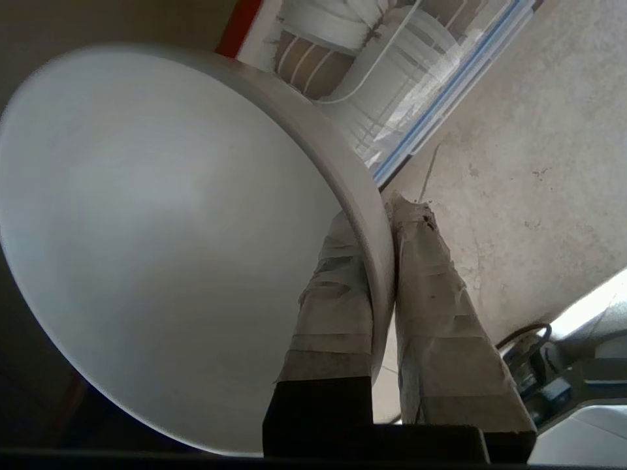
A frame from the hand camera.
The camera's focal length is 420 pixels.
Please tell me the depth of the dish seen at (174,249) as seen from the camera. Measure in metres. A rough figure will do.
0.15 metres

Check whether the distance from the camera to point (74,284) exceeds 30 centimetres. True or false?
false

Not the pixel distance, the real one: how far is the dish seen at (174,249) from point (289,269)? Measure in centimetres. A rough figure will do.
4 centimetres

